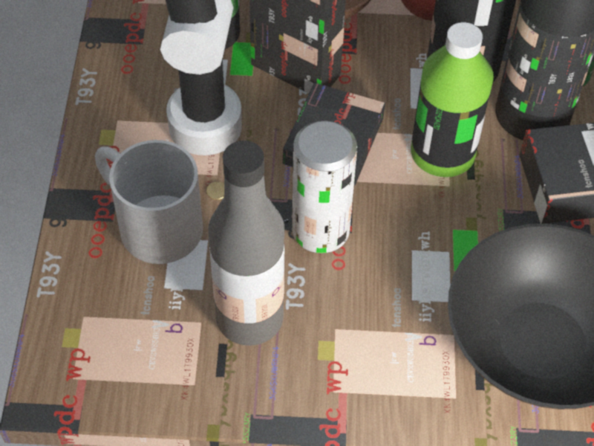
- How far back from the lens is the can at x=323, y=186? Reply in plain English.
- 98.2 cm.
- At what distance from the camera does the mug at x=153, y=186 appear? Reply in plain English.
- The camera is 108.9 cm from the mug at x=153, y=186.
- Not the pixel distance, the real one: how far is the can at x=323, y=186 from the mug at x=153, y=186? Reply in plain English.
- Around 18.9 cm.
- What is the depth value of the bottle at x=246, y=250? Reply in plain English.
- Approximately 89.9 cm.
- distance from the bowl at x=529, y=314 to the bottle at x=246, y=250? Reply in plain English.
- About 28.6 cm.
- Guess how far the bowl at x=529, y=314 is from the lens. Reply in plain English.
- It's 103.6 cm away.
